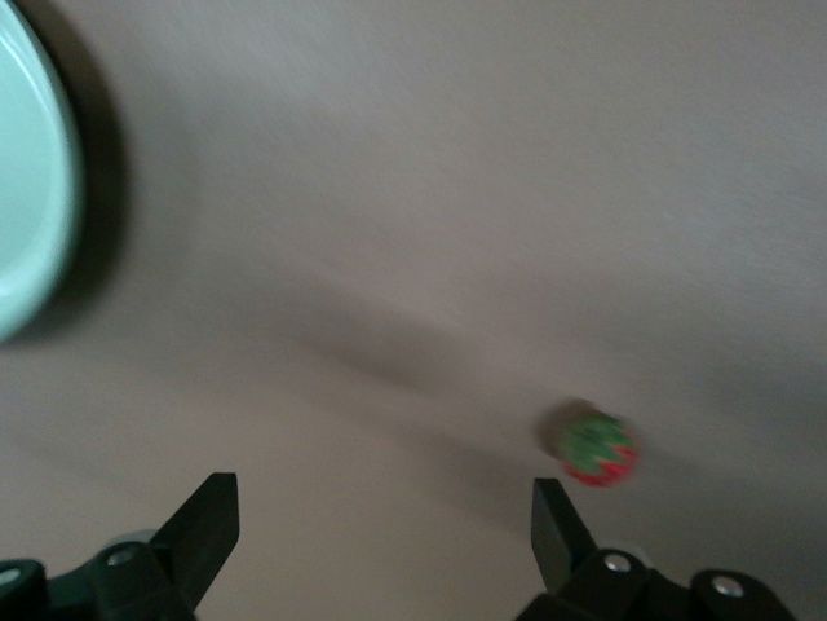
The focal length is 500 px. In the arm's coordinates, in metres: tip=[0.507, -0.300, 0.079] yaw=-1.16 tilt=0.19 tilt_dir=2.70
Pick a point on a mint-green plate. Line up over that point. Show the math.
Mint-green plate: pixel (41, 181)
Spot straight below the gripper: (420, 407)
Offset right in the image: about -0.183 m
Offset up in the image: about 0.113 m
Image right, in the arm's axes = (cos(yaw), sin(yaw)) = (cos(-1.16), sin(-1.16)) = (0.399, -0.917)
Image up, in the arm's axes = (-sin(yaw), cos(yaw)) = (0.917, 0.399)
Move = offset right * image right + offset up * image up = -0.183 * (0.399, -0.917) + 0.113 * (0.917, 0.399) = (0.031, 0.213) m
Target = tip + move = (0.507, -0.300) + (0.031, 0.213) = (0.538, -0.087) m
Distance to move = sqrt(0.031^2 + 0.213^2) = 0.215 m
Lined up before moving (within 0.02 m)? 0.215 >= 0.02, so no
